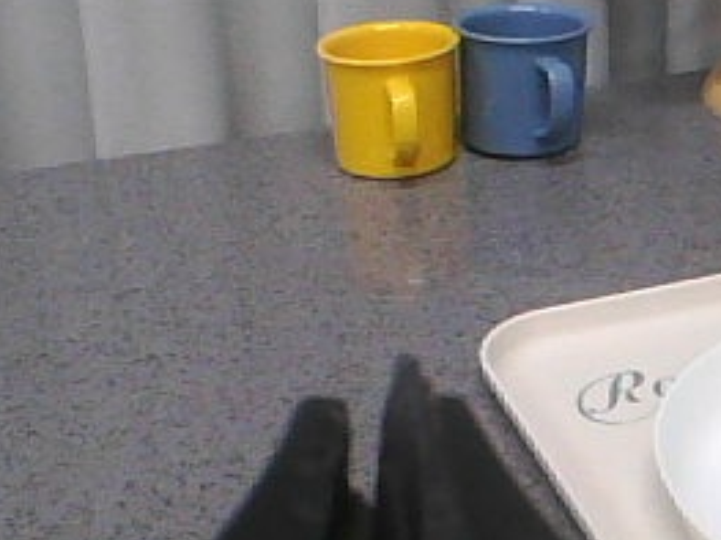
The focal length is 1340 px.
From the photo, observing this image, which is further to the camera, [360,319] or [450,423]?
[360,319]

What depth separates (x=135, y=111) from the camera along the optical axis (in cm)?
78.4

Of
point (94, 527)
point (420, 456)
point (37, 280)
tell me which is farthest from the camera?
point (37, 280)

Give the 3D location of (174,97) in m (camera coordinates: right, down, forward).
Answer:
(-0.110, -0.102, 0.788)

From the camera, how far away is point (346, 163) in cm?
73.3

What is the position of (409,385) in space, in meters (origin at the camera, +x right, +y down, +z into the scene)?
(0.004, 0.010, 0.121)

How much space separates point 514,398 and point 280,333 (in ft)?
0.39

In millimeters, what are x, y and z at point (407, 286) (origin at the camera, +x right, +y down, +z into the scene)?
(21, 7, 601)

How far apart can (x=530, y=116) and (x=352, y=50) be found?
0.11 meters

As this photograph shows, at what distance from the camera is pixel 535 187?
0.69 meters

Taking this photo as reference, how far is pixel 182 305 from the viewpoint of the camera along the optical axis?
1.977 ft

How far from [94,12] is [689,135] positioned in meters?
0.34

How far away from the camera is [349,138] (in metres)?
0.72

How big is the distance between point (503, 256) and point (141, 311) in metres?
0.17

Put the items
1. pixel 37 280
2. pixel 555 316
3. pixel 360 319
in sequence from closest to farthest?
pixel 555 316
pixel 360 319
pixel 37 280

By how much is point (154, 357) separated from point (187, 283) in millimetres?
70

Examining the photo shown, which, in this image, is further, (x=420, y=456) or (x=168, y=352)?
(x=168, y=352)

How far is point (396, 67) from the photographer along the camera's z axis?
0.68 metres

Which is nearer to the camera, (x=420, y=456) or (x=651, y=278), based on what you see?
(x=420, y=456)

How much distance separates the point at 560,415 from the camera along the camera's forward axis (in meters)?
0.49

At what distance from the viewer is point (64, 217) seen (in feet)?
2.33

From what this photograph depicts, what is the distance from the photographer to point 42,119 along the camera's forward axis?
788mm
